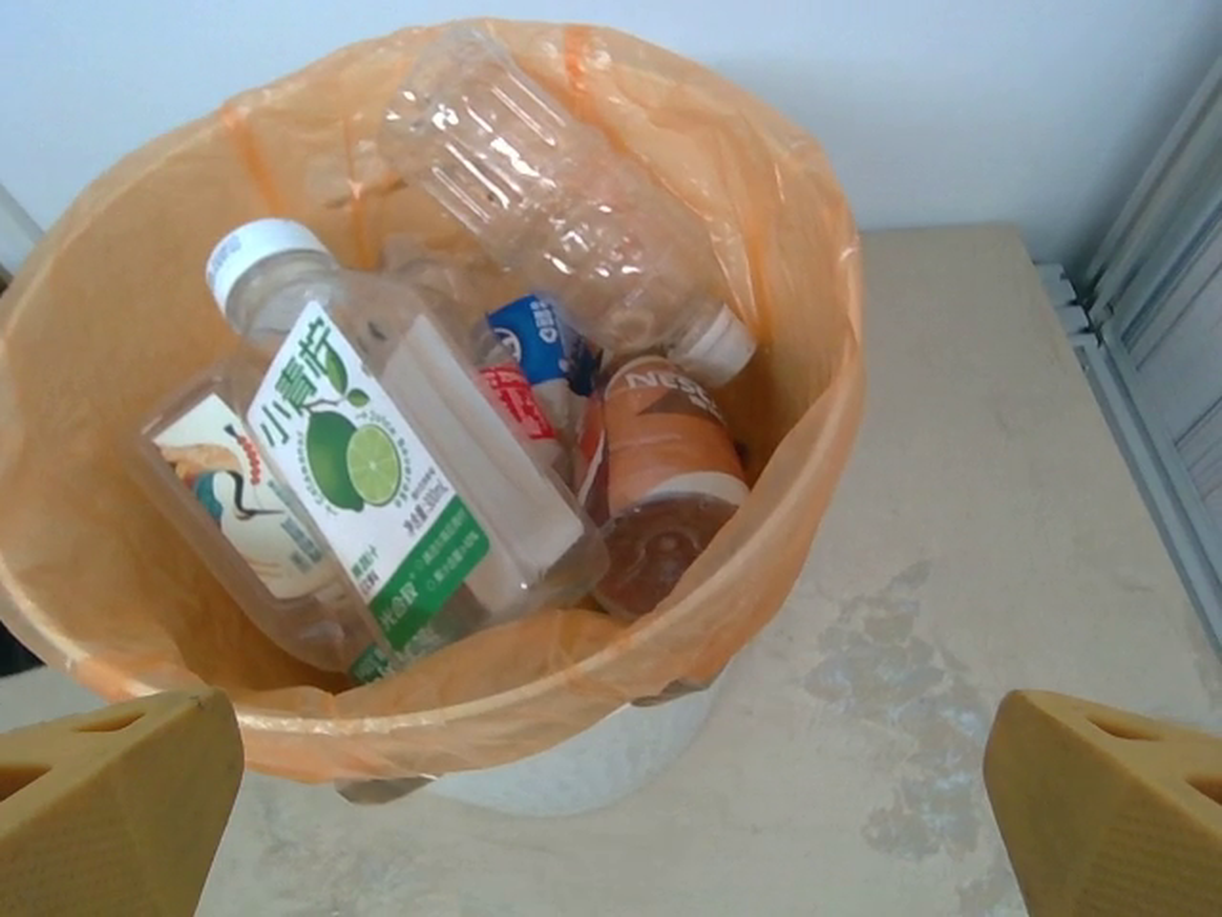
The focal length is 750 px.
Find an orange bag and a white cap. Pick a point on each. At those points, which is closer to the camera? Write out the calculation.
Orange bag: pixel (111, 319), depth ~ 26.4 cm
White cap: pixel (256, 239), depth ~ 23.6 cm
Compare the depths: 23.6 < 26.4
Answer: white cap
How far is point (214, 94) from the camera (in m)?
0.556
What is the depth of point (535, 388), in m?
0.302
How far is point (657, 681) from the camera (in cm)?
17.0
